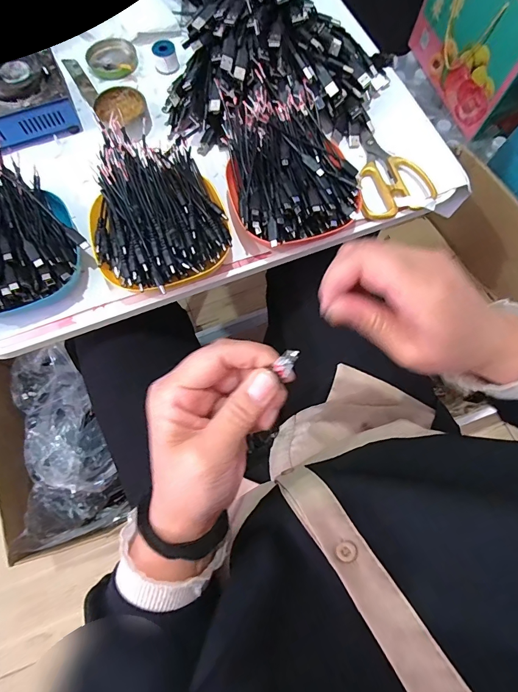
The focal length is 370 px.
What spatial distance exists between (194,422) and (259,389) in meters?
0.042

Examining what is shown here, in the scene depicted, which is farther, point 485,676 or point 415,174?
point 415,174

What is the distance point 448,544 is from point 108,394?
0.403 metres

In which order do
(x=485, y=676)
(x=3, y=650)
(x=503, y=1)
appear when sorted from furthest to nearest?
(x=3, y=650) → (x=503, y=1) → (x=485, y=676)

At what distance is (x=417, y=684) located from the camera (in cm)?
16.5

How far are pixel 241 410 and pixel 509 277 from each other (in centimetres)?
73.2

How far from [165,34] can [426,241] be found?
62.4 cm

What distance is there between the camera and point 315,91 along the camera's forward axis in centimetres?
41.2

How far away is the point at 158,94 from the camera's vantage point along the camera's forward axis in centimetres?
48.4

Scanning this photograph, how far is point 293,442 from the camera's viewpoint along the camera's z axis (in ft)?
1.247

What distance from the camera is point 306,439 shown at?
0.375 m

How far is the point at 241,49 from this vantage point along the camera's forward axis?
1.337 ft

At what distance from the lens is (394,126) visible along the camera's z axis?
0.463 meters

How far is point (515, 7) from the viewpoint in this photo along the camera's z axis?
2.071 ft

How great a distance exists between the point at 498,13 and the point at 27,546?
4.026 ft

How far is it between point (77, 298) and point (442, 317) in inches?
13.87

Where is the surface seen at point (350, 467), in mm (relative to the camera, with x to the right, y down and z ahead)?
(66, 87, 263)

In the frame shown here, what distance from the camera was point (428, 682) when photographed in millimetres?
165

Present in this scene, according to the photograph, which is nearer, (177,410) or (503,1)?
(177,410)

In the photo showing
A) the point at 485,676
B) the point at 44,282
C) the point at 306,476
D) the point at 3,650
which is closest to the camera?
the point at 485,676

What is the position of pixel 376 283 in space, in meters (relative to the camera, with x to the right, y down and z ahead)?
(0.066, -0.035, 0.206)

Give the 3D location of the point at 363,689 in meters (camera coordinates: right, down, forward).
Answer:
(0.047, 0.156, 0.167)

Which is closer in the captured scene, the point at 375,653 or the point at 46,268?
the point at 375,653
